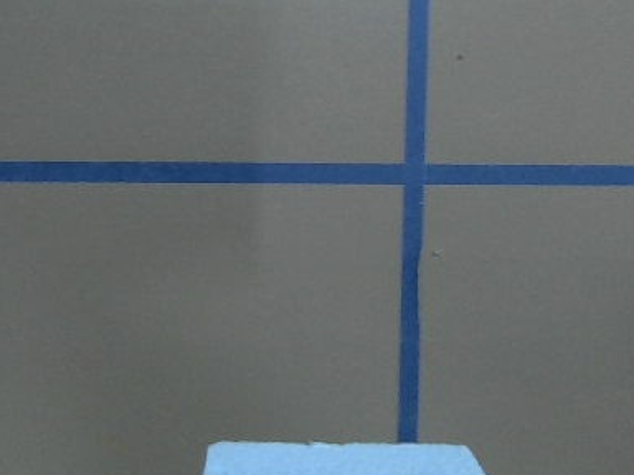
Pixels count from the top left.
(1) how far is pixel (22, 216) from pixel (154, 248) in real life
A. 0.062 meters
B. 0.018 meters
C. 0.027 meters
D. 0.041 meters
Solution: A
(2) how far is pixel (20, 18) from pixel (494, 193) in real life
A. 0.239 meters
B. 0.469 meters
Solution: A
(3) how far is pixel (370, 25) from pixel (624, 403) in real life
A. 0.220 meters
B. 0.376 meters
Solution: A
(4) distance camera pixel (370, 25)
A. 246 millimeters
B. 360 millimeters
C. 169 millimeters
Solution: B
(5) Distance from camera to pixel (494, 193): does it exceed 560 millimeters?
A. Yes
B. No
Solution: B
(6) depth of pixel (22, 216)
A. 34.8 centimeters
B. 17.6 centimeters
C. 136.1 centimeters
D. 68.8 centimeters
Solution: A
